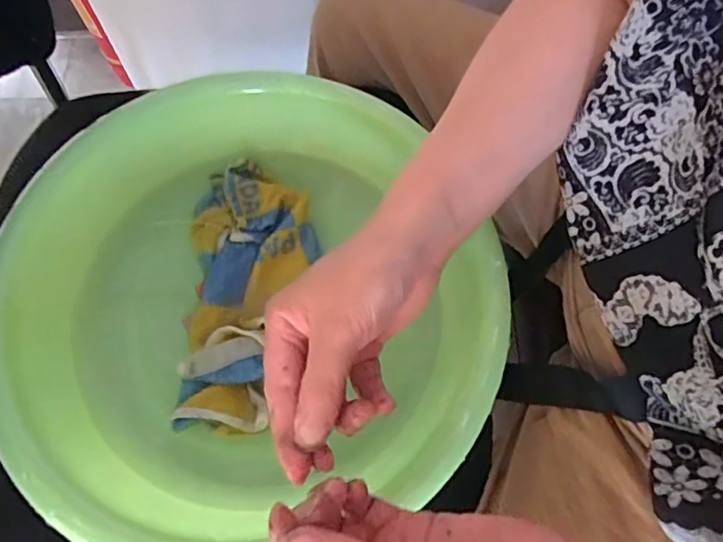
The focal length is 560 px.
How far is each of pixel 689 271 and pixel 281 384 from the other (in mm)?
209

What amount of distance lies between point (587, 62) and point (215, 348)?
30.5cm

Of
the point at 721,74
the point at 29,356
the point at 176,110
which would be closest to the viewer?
the point at 721,74

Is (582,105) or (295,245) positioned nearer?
(582,105)

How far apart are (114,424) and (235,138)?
240 mm

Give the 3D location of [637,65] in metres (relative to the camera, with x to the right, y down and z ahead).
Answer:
(0.135, -0.101, 0.275)

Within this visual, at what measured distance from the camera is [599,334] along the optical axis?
38.2cm

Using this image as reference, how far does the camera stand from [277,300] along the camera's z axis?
0.285m

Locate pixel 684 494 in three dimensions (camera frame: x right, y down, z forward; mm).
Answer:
(172, 119, 314)

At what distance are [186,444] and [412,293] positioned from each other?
23.2cm

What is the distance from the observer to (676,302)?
0.297 m

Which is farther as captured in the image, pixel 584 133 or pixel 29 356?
pixel 29 356

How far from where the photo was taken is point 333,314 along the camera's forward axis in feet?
0.871

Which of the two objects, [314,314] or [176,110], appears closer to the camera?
[314,314]

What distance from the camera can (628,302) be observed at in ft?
1.074

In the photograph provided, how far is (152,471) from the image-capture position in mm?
386

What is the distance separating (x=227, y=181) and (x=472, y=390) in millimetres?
260

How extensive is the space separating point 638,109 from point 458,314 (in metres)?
0.184

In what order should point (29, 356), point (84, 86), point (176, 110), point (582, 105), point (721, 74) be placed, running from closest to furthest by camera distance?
1. point (721, 74)
2. point (582, 105)
3. point (29, 356)
4. point (176, 110)
5. point (84, 86)

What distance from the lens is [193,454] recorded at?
1.350 feet

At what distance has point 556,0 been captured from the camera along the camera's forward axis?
1.018ft

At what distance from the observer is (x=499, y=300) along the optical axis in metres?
0.369

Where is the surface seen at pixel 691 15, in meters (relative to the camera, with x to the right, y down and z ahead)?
(0.147, -0.115, 0.250)
